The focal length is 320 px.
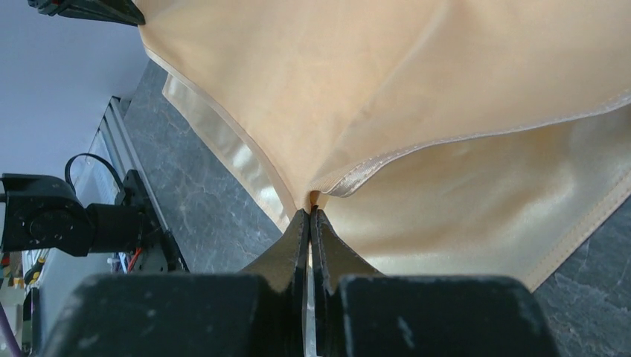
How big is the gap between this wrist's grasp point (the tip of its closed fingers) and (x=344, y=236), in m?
0.098

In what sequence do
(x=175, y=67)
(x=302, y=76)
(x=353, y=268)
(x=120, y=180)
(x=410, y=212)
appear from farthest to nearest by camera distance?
(x=120, y=180) > (x=175, y=67) > (x=302, y=76) > (x=410, y=212) > (x=353, y=268)

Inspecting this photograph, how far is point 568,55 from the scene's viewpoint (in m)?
0.170

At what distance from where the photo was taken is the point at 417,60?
0.227 m

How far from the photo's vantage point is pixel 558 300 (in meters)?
0.158

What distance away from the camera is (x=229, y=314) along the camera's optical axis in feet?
0.104

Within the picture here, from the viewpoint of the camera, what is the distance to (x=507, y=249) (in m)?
0.174

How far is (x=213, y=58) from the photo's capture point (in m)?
0.379

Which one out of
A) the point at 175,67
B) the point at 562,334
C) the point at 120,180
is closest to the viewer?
the point at 562,334

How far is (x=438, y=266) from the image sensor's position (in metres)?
0.196

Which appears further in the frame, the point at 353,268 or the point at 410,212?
the point at 410,212

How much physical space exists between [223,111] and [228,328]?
0.350m

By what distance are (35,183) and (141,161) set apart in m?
0.146

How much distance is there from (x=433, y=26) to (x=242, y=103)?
0.204m

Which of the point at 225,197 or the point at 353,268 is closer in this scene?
the point at 353,268

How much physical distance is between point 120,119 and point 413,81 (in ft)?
1.756

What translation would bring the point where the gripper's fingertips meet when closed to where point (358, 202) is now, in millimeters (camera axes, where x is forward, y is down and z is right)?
(87, 0, 34)

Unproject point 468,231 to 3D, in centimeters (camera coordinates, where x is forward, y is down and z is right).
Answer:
(18.8, 3.1, 9.1)

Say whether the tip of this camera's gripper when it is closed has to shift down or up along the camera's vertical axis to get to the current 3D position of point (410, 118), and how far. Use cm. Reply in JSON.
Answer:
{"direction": "up", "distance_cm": 6.0}

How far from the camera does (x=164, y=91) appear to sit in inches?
18.39

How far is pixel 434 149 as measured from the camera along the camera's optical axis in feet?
0.684

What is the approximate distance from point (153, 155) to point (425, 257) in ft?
1.341

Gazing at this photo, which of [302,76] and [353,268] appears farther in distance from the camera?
[302,76]

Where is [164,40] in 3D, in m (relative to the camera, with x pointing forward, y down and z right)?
(0.391, -0.170, -0.182)

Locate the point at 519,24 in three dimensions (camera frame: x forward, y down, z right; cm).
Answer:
(18.5, -9.0, 11.9)

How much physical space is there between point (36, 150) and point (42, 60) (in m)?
0.177

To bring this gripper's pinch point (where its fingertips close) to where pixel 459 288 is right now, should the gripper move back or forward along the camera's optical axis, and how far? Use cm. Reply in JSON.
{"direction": "back", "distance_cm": 11.6}
